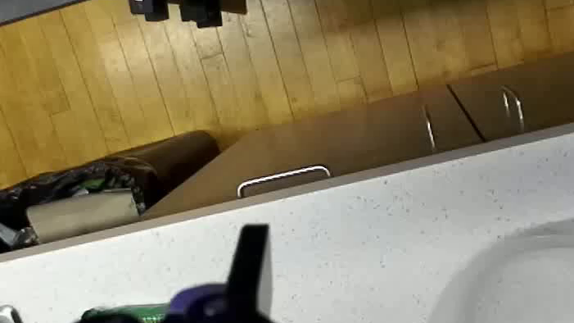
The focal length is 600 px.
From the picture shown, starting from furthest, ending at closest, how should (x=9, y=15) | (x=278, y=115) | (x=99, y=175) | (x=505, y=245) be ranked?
1. (x=278, y=115)
2. (x=99, y=175)
3. (x=9, y=15)
4. (x=505, y=245)

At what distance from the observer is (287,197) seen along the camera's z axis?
51.8 centimetres

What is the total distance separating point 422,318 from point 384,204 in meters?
0.111

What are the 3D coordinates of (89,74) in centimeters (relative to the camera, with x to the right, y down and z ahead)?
(-47.0, -20.8, 146.5)

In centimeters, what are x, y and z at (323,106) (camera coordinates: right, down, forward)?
(8.6, -12.5, 137.3)

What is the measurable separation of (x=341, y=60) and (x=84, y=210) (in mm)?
640

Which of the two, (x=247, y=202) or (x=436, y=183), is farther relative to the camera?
(x=247, y=202)

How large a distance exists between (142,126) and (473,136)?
970 mm

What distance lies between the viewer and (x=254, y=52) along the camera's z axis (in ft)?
4.513

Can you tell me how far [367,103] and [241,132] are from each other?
306 millimetres

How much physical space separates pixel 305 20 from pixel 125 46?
0.430 metres

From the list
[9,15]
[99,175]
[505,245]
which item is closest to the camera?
[505,245]

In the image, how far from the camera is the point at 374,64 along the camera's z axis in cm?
133.0

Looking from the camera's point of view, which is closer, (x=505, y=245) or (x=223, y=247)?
(x=505, y=245)

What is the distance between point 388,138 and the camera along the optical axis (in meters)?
0.818

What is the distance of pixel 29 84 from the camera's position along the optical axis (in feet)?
4.925

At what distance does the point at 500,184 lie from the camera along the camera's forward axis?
0.480 meters

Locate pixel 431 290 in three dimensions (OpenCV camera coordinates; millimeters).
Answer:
(126, 113, 512)

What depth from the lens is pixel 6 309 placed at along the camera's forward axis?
595mm

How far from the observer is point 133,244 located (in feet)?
1.818

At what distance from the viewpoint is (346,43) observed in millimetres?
1332

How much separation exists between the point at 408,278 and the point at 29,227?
0.785 m

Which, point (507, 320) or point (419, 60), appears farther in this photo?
point (419, 60)
